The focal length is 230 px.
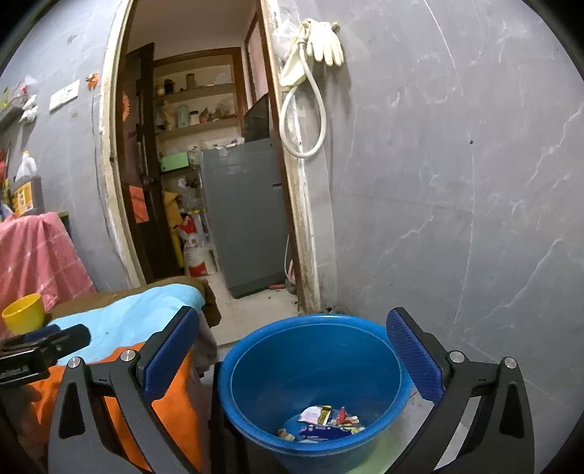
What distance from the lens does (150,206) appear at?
4.417ft

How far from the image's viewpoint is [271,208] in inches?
48.01

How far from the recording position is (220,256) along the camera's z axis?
3.951ft

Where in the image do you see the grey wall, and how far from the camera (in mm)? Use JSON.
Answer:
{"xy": [456, 182], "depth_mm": 354}

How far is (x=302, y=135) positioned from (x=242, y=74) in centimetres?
152.4

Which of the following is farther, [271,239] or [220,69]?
[220,69]

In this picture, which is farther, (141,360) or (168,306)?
(168,306)

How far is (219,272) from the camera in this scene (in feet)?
5.478

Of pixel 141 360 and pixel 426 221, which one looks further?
pixel 426 221

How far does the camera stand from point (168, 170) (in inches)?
62.06

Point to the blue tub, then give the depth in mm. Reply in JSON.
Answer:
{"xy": [313, 379], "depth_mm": 410}

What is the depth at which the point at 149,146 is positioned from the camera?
1293mm

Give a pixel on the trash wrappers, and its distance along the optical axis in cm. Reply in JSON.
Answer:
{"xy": [324, 423], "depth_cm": 37.1}

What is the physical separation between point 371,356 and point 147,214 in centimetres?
158.5

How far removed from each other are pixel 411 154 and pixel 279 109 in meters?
0.567

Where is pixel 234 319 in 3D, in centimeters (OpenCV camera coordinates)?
(-29.1, 39.9, 110.7)

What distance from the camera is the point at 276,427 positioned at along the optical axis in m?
0.365

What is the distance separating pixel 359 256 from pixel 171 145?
185.2 cm

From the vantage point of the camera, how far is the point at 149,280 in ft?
2.733

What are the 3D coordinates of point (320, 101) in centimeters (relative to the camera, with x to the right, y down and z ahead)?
(10.5, -48.2, 64.7)
